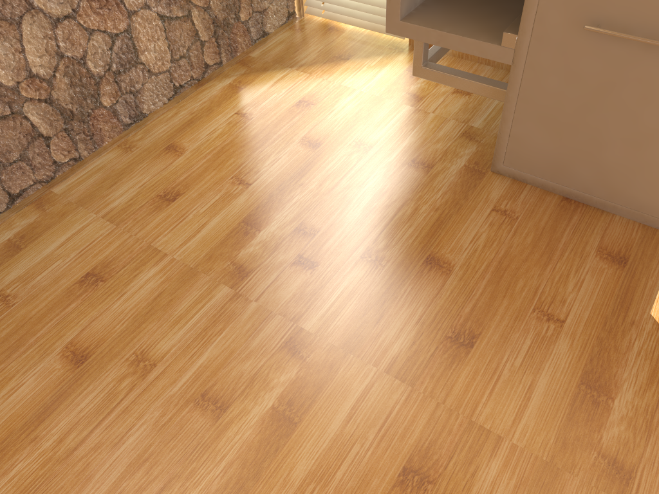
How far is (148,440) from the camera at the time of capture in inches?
40.7

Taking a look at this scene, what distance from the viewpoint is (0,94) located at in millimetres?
1325

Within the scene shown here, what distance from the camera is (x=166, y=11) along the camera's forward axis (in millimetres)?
1627

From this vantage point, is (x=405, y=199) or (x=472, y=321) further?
(x=405, y=199)

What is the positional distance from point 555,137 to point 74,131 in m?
1.23

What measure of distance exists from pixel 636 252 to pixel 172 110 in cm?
135

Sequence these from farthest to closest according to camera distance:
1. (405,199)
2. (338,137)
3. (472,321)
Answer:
(338,137)
(405,199)
(472,321)

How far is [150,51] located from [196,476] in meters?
1.19

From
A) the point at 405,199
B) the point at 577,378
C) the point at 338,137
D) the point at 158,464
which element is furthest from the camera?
the point at 338,137

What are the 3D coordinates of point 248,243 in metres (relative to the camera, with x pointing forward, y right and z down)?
(1.36, -0.19, -0.01)

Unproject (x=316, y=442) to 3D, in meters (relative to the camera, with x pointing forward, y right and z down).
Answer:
(1.02, -0.02, 0.35)

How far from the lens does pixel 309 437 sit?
102 cm

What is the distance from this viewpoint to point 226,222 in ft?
4.65

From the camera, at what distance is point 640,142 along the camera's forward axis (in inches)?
48.2

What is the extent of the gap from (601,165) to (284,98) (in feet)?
3.10

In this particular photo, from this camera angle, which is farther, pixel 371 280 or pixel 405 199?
pixel 405 199

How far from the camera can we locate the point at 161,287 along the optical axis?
4.21ft

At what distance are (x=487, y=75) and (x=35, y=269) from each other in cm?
142

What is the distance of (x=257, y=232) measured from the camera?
139 cm

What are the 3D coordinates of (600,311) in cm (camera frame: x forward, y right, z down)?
(118, 56, 13)

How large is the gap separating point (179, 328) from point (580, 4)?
104 cm

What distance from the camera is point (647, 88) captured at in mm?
1147
